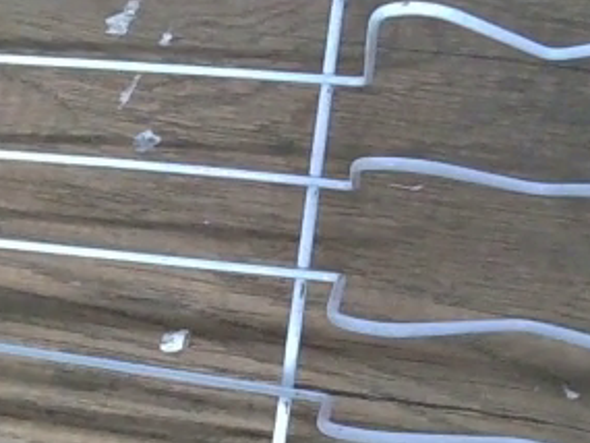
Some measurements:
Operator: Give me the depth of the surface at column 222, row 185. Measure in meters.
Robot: 0.259 m
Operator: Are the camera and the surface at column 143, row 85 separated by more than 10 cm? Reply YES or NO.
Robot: YES
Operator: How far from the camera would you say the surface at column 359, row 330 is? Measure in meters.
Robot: 0.243 m
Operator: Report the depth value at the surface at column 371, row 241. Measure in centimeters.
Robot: 25.2 cm
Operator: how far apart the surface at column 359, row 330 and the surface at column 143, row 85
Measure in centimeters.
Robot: 10.7 cm
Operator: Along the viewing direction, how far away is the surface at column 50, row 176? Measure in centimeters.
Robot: 26.2 cm
